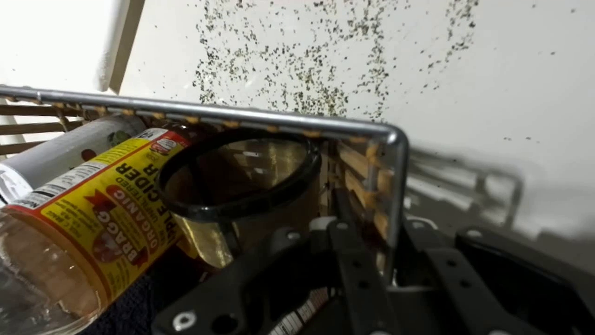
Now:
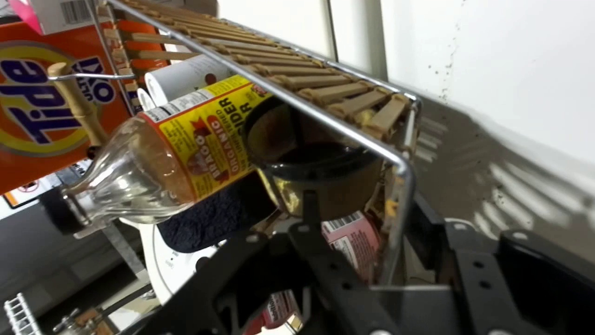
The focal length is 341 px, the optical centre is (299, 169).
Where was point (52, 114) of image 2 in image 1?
out of view
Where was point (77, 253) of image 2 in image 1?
out of view
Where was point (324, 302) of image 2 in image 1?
on the gripper
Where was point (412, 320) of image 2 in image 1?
on the gripper
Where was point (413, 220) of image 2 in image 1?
on the gripper
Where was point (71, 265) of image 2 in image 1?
out of view
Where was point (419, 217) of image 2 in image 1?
on the gripper
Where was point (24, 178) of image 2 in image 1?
out of view
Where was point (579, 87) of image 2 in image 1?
[83, 91]
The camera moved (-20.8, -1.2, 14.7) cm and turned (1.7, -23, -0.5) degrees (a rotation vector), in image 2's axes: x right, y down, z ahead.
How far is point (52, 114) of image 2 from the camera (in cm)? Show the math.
In image 1: out of view, so can't triangulate
Depth by eye ≈ 38.6 cm
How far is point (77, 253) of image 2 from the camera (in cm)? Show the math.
In image 1: out of view, so can't triangulate
Depth by eye ≈ 95.0 cm
